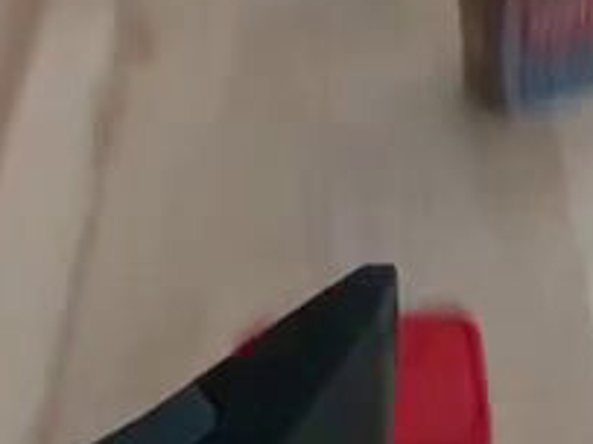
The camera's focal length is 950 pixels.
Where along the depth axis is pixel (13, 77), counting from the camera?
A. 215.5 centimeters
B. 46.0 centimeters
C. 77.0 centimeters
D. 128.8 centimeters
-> B.
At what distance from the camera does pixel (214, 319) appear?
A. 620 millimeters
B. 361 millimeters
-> B.
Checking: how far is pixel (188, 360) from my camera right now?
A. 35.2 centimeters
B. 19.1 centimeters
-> A.
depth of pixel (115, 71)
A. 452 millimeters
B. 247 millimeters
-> A.
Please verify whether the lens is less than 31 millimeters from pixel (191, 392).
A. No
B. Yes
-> A.
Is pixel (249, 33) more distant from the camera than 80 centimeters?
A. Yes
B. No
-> B.
